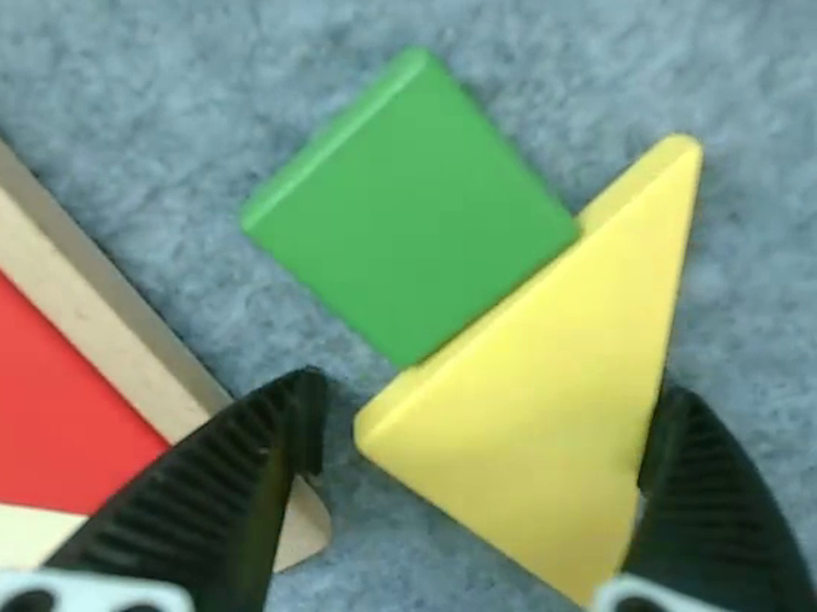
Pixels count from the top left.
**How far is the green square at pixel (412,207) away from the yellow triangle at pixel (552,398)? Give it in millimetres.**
40 millimetres

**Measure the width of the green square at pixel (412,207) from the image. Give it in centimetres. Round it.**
3 centimetres

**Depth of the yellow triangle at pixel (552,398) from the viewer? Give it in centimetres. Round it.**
10 centimetres

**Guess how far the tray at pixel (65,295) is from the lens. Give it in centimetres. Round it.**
10 centimetres

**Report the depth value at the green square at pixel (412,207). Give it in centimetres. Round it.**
9 centimetres

